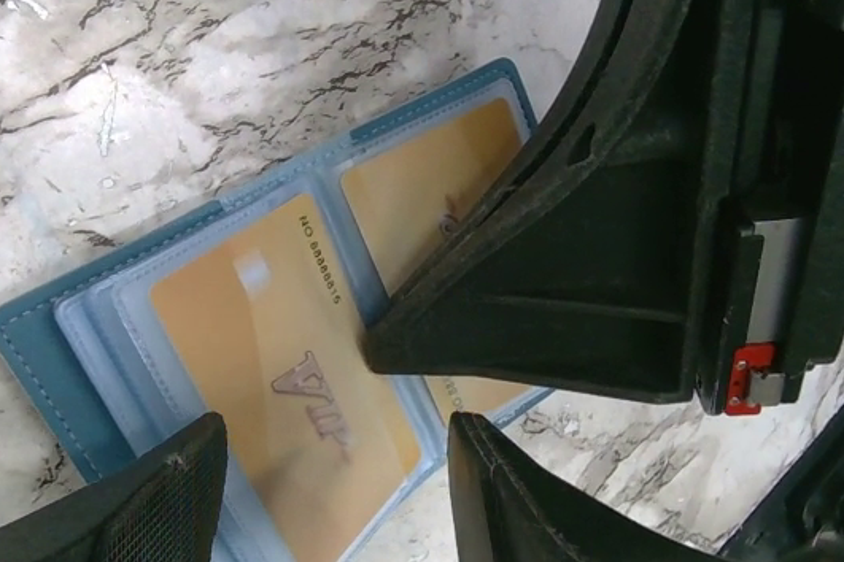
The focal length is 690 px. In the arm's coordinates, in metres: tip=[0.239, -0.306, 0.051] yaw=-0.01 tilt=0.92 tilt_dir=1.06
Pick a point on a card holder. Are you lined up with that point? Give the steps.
Card holder: pixel (310, 242)
Where the gripper would land if it went straight down: (280, 406)
Gap right in the picture ≈ 0.011 m
Gap up in the picture ≈ 0.041 m
Picture right, in the arm's axes = (cos(yaw), sin(yaw)) = (cos(-0.01), sin(-0.01)) = (1.000, -0.010)
Picture up, in the arm's axes = (-sin(yaw), cos(yaw)) = (0.010, 1.000)
Move = gap right · picture right + gap up · picture up = 0.011 · (1.000, -0.010) + 0.041 · (0.010, 1.000) = (0.011, 0.041) m
New position = tip + move = (0.239, -0.306) + (0.011, 0.041) = (0.250, -0.265) m
Length of the move = √(0.011² + 0.041²) = 0.042 m
Lined up (within 0.02 m)? 0.042 ≥ 0.02, so no
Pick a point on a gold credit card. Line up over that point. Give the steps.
Gold credit card: pixel (258, 313)
Where the gripper would land if it went straight down: (280, 406)
Gap right in the picture ≈ -0.005 m
Gap up in the picture ≈ 0.024 m
Picture right, in the arm's axes = (cos(yaw), sin(yaw)) = (cos(-0.01), sin(-0.01)) = (1.000, -0.010)
Picture up, in the arm's axes = (-sin(yaw), cos(yaw)) = (0.010, 1.000)
Move = gap right · picture right + gap up · picture up = -0.005 · (1.000, -0.010) + 0.024 · (0.010, 1.000) = (-0.005, 0.024) m
New position = tip + move = (0.239, -0.306) + (-0.005, 0.024) = (0.234, -0.282) m
Length of the move = √((-0.005)² + 0.024²) = 0.025 m
Lined up before the move (within 0.02 m)? 0.025 ≥ 0.02, so no
